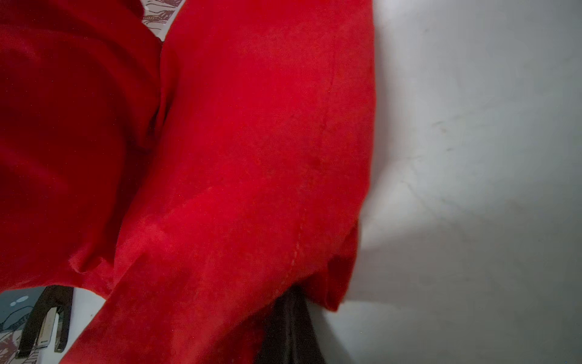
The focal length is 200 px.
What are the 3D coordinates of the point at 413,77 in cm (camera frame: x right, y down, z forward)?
(4.9, -3.7, 8.1)

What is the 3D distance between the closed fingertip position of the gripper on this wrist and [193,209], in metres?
0.06

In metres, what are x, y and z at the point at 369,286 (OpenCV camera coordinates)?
(0.030, 0.039, 0.078)

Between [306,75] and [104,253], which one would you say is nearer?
[306,75]

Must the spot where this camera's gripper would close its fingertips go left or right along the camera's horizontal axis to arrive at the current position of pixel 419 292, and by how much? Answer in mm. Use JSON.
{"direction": "right", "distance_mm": 44}

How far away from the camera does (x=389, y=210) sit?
7.7 cm

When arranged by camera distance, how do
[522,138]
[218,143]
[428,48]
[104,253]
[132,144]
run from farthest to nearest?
[132,144]
[104,253]
[218,143]
[428,48]
[522,138]

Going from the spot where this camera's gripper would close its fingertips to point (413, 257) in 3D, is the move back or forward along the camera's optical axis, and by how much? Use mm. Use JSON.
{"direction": "back", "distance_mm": 24}

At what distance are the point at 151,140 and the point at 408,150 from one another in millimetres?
185

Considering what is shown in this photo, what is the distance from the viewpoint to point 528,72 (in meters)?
0.06

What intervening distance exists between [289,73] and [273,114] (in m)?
0.02

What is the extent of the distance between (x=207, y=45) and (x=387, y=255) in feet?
0.58

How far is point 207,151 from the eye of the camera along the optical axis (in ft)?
0.38

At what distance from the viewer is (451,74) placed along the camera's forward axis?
7.4cm

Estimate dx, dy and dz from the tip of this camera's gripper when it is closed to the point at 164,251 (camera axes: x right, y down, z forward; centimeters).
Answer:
(-6.6, -1.4, 1.6)

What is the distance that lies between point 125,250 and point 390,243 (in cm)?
15.2

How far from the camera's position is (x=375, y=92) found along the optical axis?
85 mm

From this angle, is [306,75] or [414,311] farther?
[306,75]

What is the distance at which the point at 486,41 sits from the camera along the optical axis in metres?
0.07

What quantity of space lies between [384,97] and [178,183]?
0.379ft

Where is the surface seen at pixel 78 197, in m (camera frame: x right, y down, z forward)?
(-0.136, 0.011, 0.131)

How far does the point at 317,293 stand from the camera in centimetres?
8.7

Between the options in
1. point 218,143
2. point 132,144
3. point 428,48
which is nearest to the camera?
point 428,48

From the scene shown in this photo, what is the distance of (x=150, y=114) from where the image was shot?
16.8cm

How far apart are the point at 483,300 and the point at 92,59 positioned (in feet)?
0.77

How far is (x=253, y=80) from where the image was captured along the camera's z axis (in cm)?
11.3

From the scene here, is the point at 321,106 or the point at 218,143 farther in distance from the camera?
the point at 218,143
